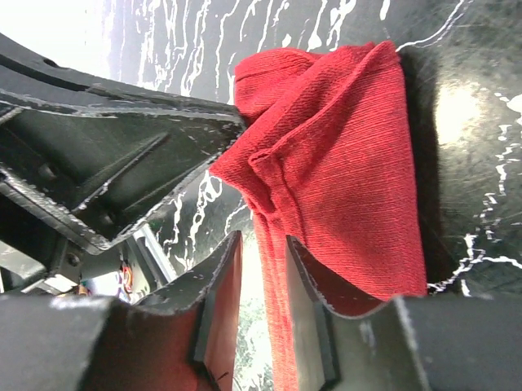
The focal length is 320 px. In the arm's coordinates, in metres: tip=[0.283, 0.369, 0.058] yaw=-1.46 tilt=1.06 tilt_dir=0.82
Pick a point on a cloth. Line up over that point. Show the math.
Cloth: pixel (320, 166)
Going straight down, the gripper lands at: (323, 225)
Gap right in the image ≈ 0.021 m
Gap up in the image ≈ 0.035 m
Image right, in the arm's axes = (cos(yaw), sin(yaw)) = (cos(-1.46), sin(-1.46)) = (0.111, -0.994)
Image up, in the arm's axes = (-sin(yaw), cos(yaw)) = (0.994, 0.111)
Move = gap right × image right + gap up × image up = 0.021 × (0.111, -0.994) + 0.035 × (0.994, 0.111) = (0.037, -0.017) m
New position = tip + move = (0.283, 0.369) + (0.037, -0.017) = (0.320, 0.352) m
Distance to move = √(0.037² + (-0.017)²) = 0.041 m
Lined up to begin with (within 0.02 m)? 0.041 ≥ 0.02, so no
